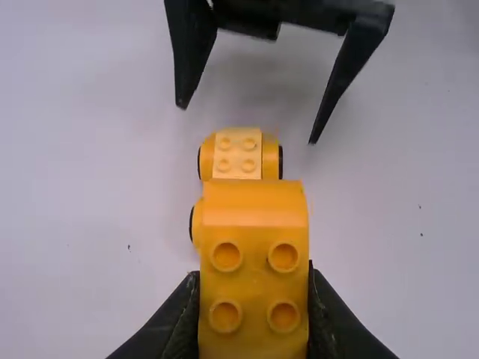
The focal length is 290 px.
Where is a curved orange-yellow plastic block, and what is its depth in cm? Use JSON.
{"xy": [250, 222], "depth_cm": 8.6}
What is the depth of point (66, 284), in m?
0.20
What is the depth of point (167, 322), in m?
0.06
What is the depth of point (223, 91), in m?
0.27
